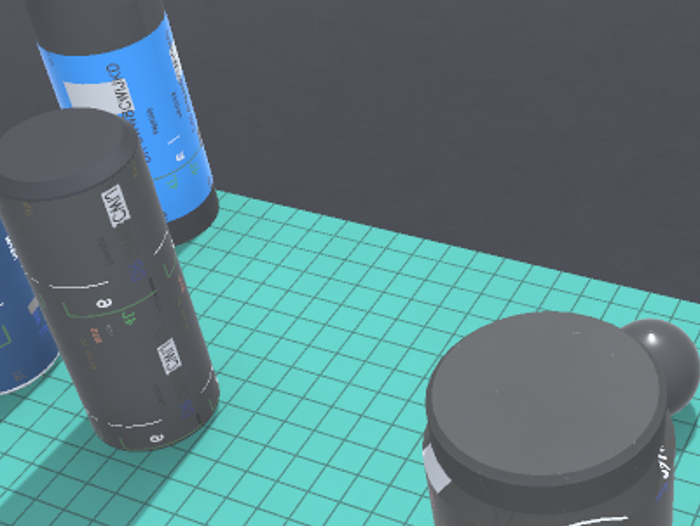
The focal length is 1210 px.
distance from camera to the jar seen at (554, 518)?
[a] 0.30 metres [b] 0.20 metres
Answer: [a] 0.30 metres
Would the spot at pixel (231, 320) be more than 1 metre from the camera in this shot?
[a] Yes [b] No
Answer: [b] No
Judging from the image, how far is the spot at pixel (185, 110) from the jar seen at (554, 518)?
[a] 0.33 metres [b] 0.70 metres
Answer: [a] 0.33 metres
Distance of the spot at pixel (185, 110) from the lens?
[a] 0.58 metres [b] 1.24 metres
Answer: [a] 0.58 metres
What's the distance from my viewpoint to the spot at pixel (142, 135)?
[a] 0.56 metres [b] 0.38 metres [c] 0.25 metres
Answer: [a] 0.56 metres
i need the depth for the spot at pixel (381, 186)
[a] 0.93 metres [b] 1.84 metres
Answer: [b] 1.84 metres
